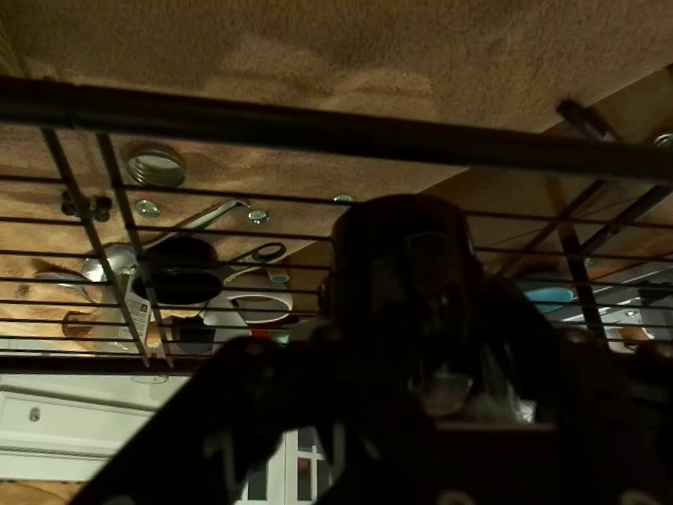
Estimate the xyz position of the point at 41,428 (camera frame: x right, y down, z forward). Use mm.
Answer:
(-930, 556, 1597)

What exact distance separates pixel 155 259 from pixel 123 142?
0.153 metres

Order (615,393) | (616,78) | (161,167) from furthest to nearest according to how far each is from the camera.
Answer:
(161,167)
(616,78)
(615,393)

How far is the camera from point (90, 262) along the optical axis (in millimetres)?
528

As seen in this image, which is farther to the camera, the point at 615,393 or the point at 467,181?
the point at 467,181

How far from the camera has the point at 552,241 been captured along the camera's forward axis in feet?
1.761

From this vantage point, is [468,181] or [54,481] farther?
[54,481]

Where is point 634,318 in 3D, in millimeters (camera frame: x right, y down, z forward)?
(348, 78, 611)

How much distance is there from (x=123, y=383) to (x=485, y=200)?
5.481 feet

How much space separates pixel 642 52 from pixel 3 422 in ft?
5.980

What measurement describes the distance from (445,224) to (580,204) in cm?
34.0

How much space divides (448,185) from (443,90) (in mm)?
118

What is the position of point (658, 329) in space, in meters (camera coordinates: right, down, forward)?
(0.368, 0.088, 0.596)

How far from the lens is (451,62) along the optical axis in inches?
12.67

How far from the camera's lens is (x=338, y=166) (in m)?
0.409

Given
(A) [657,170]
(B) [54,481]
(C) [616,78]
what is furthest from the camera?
(B) [54,481]

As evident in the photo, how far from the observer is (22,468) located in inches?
60.43

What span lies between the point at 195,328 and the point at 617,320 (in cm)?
50.5

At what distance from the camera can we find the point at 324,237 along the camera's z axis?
494 mm

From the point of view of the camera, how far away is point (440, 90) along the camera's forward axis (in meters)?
0.344

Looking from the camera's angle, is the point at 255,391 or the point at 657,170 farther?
the point at 657,170

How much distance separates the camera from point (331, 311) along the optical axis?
14.8cm

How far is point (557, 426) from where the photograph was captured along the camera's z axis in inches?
3.90
